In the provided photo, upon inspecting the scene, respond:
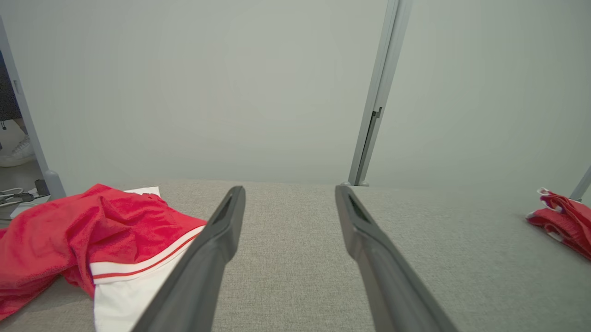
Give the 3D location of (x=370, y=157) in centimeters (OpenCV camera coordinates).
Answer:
(25.4, -6.3, 77.9)

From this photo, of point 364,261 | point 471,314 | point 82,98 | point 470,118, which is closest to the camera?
point 364,261

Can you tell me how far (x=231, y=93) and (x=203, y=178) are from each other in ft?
0.921

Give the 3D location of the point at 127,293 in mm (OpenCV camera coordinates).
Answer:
(-152, 105, 198)

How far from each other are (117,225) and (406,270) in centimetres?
25.7

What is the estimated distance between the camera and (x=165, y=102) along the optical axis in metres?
0.616

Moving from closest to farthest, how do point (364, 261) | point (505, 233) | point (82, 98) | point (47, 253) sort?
point (364, 261) → point (47, 253) → point (505, 233) → point (82, 98)

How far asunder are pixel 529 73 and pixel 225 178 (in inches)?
40.74

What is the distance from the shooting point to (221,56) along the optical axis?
0.586 m

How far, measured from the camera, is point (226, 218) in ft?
0.271

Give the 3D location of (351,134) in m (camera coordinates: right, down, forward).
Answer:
(0.174, -0.132, 0.723)

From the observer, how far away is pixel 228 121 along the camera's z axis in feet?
2.158

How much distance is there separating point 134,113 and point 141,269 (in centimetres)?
56.0

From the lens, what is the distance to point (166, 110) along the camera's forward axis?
624mm

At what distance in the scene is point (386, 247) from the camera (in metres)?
0.070

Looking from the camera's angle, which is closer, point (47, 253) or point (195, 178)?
point (47, 253)

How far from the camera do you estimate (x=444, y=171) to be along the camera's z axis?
825 mm

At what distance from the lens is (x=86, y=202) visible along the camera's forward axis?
0.677 feet

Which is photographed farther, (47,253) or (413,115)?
(413,115)

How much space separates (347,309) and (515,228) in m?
0.376

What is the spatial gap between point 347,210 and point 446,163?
2.941ft

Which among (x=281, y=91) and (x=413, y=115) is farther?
(x=413, y=115)

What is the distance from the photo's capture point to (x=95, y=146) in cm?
64.1
